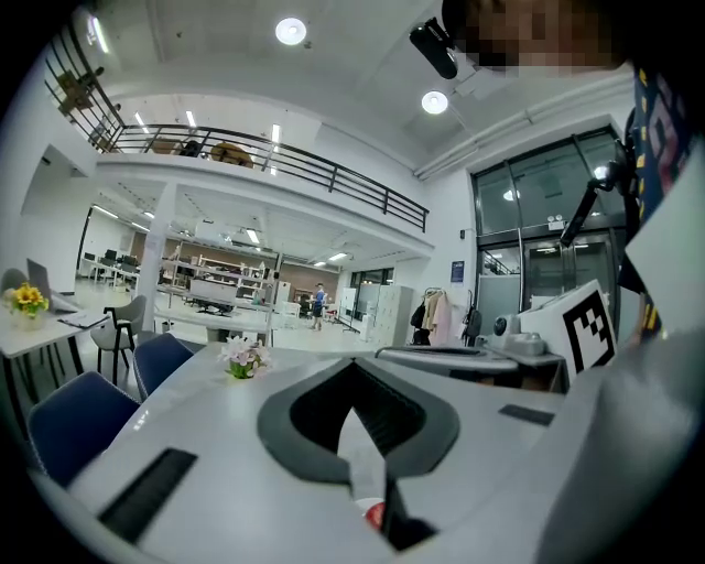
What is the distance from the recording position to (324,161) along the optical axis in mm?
2812

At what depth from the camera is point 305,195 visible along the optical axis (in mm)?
2456

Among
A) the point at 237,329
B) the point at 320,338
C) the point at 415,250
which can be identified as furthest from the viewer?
the point at 320,338

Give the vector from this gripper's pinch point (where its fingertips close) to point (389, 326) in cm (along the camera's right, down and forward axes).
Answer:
(96.1, 118.7, 401.5)

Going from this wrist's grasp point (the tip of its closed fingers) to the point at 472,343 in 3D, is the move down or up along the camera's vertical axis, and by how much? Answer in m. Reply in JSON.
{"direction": "down", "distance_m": 1.136}

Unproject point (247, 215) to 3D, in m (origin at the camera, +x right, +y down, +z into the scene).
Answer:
(-2.421, -1.469, 3.364)

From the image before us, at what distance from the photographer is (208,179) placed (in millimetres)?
1827

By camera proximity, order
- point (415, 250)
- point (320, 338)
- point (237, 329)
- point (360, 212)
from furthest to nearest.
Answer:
point (320, 338)
point (415, 250)
point (360, 212)
point (237, 329)

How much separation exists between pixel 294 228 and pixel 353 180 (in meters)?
1.817

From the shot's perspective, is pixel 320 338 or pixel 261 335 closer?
pixel 261 335

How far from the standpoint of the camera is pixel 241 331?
235.8 centimetres

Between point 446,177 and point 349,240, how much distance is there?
3122mm

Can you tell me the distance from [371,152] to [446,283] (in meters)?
3.591

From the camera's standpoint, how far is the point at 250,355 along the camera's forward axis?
0.484 meters

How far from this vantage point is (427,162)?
400.4 cm

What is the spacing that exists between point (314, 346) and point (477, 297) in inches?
151.88

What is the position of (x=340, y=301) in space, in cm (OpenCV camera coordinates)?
(-39.6, 84.3, 607.8)

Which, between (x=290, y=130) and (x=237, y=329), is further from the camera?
(x=290, y=130)

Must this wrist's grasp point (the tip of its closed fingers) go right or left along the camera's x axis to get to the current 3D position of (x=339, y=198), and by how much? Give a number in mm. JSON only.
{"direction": "left", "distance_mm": 214}

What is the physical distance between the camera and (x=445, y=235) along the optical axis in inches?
140.50

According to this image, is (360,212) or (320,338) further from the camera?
(320,338)

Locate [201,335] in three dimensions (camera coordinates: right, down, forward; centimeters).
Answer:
(-279.9, 106.2, 237.8)

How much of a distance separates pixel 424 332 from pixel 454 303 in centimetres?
82.5

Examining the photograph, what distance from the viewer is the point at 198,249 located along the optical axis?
4544 mm

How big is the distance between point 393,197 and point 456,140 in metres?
2.388

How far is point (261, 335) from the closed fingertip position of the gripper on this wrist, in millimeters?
2835

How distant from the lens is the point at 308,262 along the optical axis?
5765 millimetres
